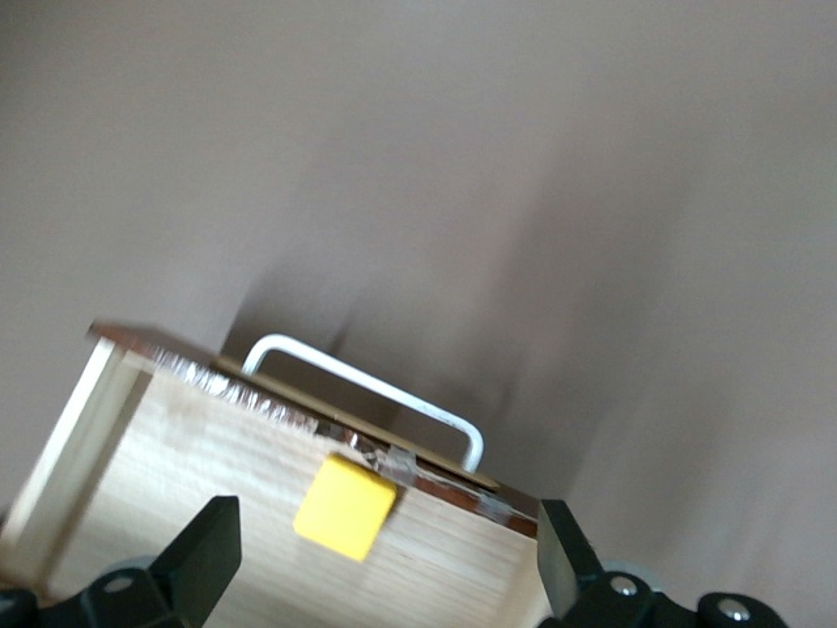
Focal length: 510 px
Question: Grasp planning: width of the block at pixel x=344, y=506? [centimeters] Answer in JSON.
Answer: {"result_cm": 5.2}

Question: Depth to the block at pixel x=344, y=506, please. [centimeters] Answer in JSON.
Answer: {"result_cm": 31.7}

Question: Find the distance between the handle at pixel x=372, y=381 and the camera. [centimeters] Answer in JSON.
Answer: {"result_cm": 34.7}

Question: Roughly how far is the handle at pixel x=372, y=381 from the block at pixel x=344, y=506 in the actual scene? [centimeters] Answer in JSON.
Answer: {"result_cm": 8.2}

